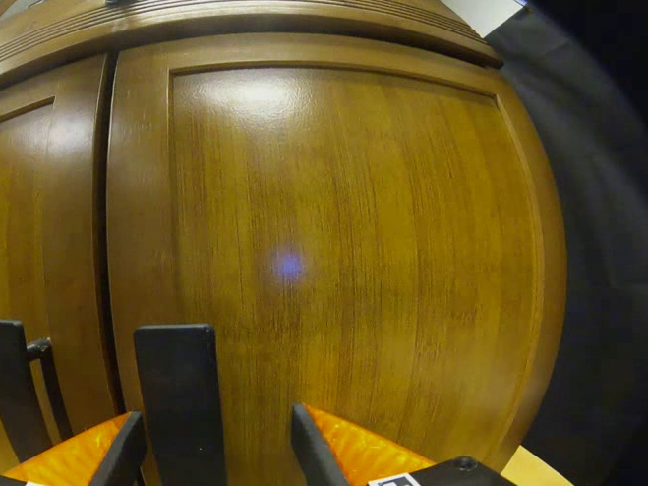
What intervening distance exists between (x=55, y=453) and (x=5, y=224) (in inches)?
5.36

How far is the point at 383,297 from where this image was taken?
0.14 metres

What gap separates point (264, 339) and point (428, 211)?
10.7 centimetres

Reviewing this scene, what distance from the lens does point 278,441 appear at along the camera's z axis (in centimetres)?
12.9

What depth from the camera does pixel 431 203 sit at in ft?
0.51

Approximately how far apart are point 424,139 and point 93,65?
0.628 ft

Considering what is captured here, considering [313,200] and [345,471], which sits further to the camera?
[313,200]

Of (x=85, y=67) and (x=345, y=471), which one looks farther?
(x=85, y=67)

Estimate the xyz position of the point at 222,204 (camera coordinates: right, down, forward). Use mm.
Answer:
(-43, -20, 132)

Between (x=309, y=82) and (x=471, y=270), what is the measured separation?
0.14 metres

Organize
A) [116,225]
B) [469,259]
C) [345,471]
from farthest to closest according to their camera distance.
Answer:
[469,259] → [116,225] → [345,471]

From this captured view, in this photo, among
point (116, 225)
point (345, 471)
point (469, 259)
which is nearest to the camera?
point (345, 471)

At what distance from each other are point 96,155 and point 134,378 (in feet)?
0.41

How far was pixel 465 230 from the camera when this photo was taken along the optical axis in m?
0.16

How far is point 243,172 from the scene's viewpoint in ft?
0.44

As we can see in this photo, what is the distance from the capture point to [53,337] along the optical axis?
0.327 ft

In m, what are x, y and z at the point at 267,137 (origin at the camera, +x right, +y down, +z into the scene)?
(-0.023, -0.057, 0.140)

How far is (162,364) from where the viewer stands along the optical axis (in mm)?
97

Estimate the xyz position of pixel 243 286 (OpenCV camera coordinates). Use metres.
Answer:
(-0.034, 0.021, 0.130)

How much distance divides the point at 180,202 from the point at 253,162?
1.53 inches

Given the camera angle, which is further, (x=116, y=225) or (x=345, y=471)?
(x=116, y=225)

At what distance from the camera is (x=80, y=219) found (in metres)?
0.11

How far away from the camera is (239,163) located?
0.14 metres
